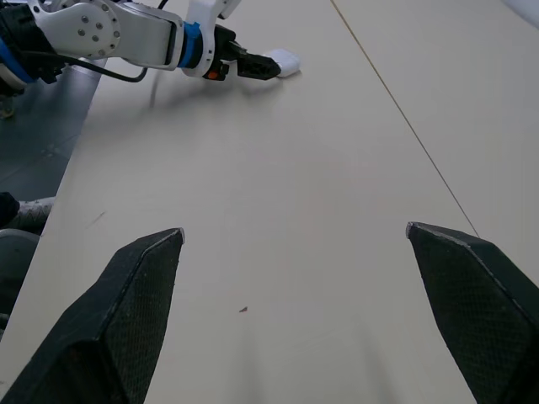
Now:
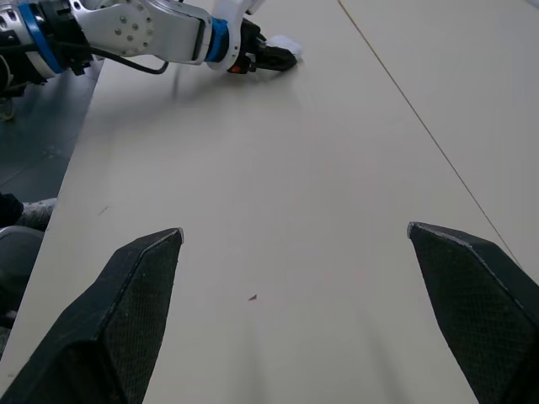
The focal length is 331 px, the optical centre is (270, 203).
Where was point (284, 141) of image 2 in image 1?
[267, 152]
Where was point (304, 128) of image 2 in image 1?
[288, 139]
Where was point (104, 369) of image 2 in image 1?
on the gripper
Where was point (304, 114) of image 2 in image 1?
[289, 124]
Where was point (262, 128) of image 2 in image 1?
[246, 138]
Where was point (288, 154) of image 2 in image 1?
[270, 165]
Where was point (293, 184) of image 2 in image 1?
[272, 196]
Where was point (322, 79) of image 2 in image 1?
[310, 89]
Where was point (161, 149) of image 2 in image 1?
[144, 157]
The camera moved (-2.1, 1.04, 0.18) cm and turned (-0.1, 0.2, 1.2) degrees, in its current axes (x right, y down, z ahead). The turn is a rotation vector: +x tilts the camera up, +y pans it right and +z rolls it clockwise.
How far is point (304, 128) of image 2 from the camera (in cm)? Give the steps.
In image 1: (288, 139)
Lens distortion: small
Without the rotation = (288, 139) rotated by (0.1, -0.2, -1.2) degrees = (285, 138)
Disparity in x = 285 − 304 = -19 px
Pixels from centre = 285 − 270 = 15 px
Depth = (focal length × move right − pixels from centre × move ahead) ÷ disparity = (331 × (-2.1) − 15 × 0.18) ÷ (-19) = (-695.1 − 2.7) ÷ (-19) = -697.8 ÷ (-19) = 36.7 cm
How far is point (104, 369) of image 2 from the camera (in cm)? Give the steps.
In image 1: it moves with the camera, so can't triangulate
Depth by eye ≈ 5.8 cm
